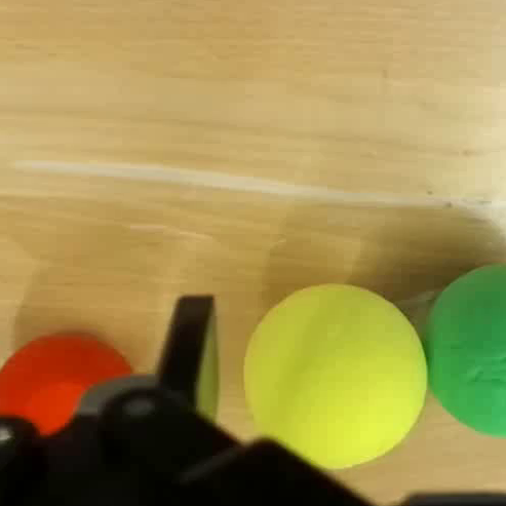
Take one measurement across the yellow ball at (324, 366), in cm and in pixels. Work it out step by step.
Real span ≈ 6.1 cm
Edges: (254, 328), (418, 419)
Span in the image = sqrt((418 - 254)^2 + (419 - 328)^2) = 188 px
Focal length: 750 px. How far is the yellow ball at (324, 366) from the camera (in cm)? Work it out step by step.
Depth = focal length * real span / span in the image = 750 * 6.1 / 188 = 24.3 cm
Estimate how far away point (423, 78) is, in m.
0.254
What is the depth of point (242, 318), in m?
0.272
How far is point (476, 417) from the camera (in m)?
0.242
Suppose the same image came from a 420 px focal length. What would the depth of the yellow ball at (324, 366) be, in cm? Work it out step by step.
Depth = focal length * real span / span in the image = 420 * 6.1 / 188 = 13.6 cm
